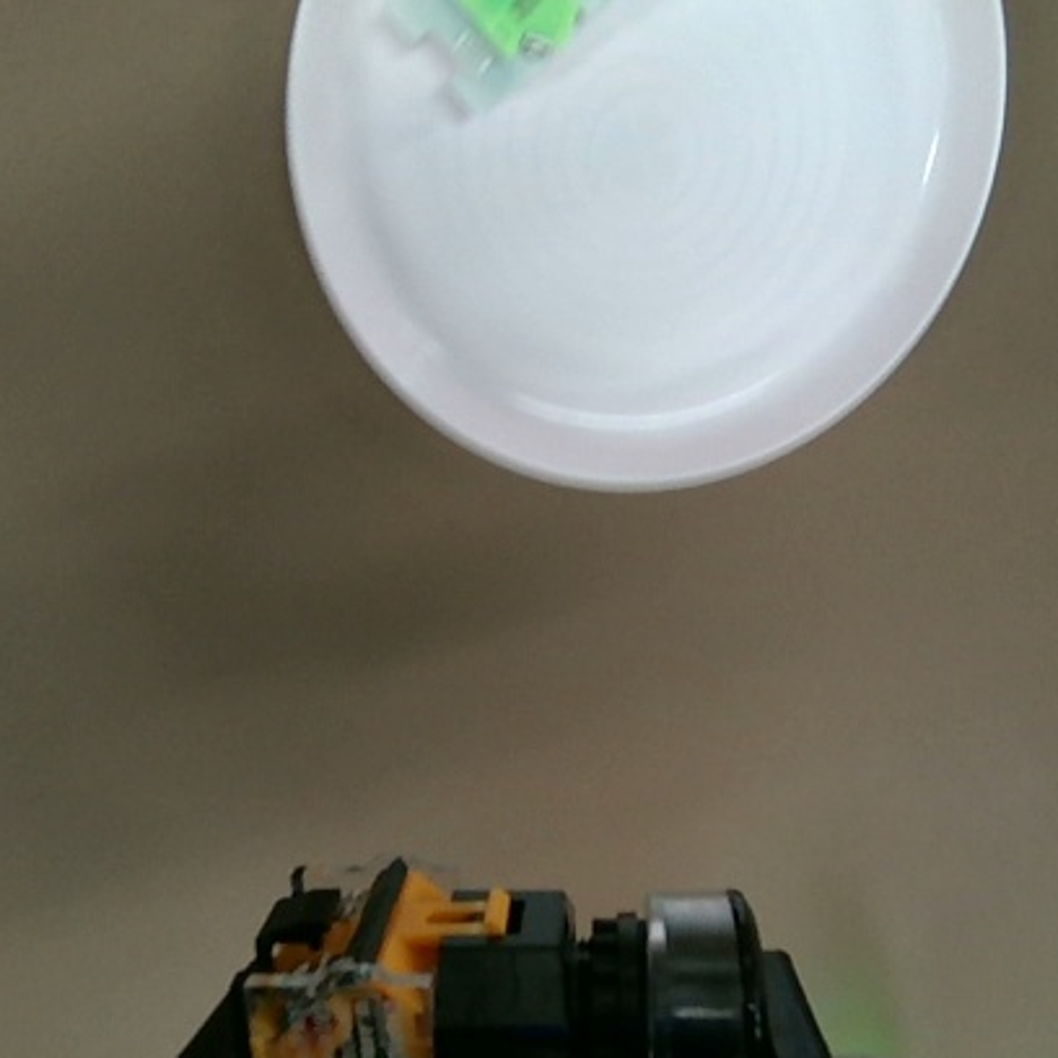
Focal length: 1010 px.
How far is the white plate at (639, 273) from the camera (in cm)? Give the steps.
Actual span ~ 17.9 cm
Edge pixels: (309, 243), (968, 243)
Apparent span = 968 - 309 = 659 px
Depth = focal length * actual span / apparent span = 1010 * 17.9 / 659 = 27.4 cm
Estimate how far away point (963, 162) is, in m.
0.27
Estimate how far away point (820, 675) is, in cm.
37.8
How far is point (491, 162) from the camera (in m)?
0.27
